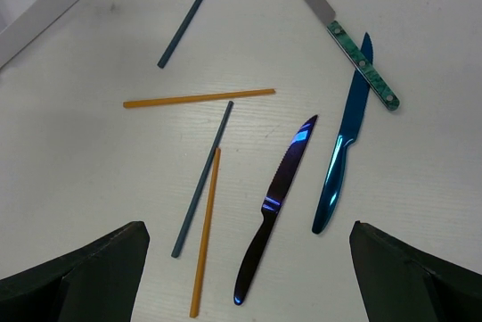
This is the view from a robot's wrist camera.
How much lateral travel brings the tool tip in line with the blue knife near (343, 151)?
Answer:
Right 97 mm
Depth to the blue knife near (343, 151), please.
Answer:
About 355 mm
The teal handle: how far in front of the fingers, along the direction the hand points?
Answer:
About 265 mm
The dark purple knife near (276, 207) on the left side of the tool?
Answer:
No
Suppose you drive the end effector forward by 340 mm. Would you still come up short of the dark purple knife near (276, 207)?
Answer:
No
If the gripper were to line up with the teal handle, would it shift left or right?
Answer:
Right
